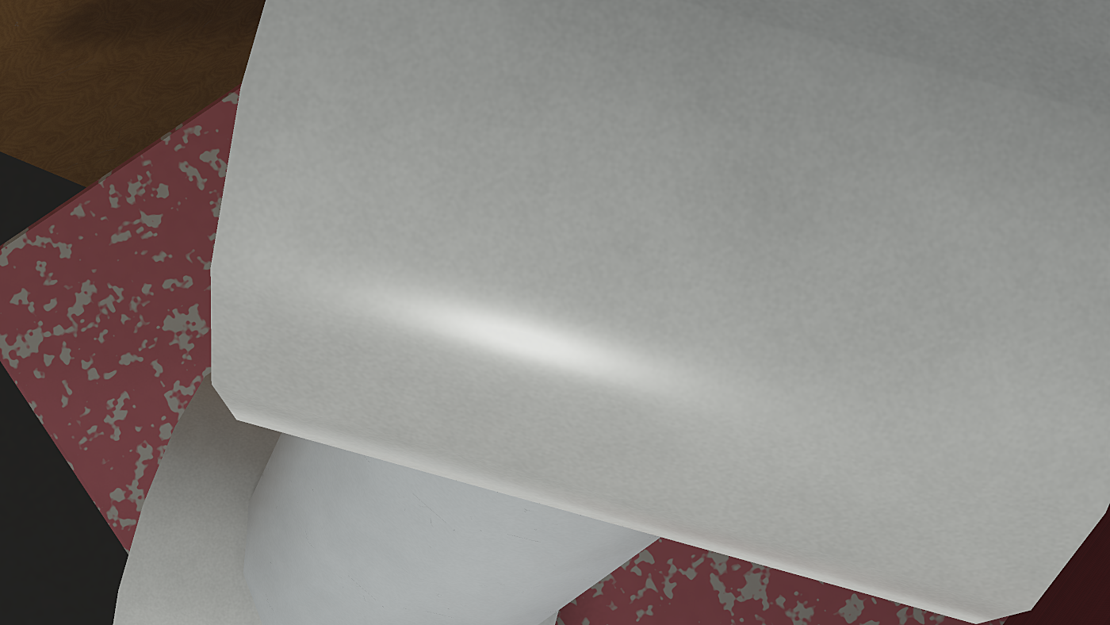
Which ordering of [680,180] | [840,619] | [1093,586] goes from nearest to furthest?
[680,180]
[1093,586]
[840,619]

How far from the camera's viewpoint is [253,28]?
38.28 inches

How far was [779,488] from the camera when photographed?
20.0 centimetres

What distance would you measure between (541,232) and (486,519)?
9.4 centimetres

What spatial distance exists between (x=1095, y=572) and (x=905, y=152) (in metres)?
0.43

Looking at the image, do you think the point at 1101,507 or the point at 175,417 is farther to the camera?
the point at 175,417

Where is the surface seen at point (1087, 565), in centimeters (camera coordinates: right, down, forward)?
(19.7, 9.3, 57.9)

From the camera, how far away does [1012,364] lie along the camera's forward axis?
7.26 inches

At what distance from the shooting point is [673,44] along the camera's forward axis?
18.3 centimetres

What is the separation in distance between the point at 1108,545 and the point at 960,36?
43.4 centimetres

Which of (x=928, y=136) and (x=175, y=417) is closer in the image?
(x=928, y=136)

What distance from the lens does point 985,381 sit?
0.609 feet

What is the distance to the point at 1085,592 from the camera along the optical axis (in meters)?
0.56

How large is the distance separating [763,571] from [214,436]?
0.27 m

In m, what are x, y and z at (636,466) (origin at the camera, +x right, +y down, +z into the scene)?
(0.011, 0.020, 0.203)

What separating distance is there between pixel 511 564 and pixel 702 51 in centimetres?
13.2

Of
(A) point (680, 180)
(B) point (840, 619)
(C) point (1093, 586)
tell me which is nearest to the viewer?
(A) point (680, 180)

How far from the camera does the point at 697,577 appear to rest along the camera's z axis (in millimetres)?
620

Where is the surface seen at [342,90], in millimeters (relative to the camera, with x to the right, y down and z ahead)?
(-25, -26, 183)

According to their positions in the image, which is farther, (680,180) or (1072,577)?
(1072,577)

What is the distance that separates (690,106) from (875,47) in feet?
0.07

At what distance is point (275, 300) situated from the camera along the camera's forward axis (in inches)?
7.65

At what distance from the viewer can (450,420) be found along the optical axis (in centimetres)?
20.5
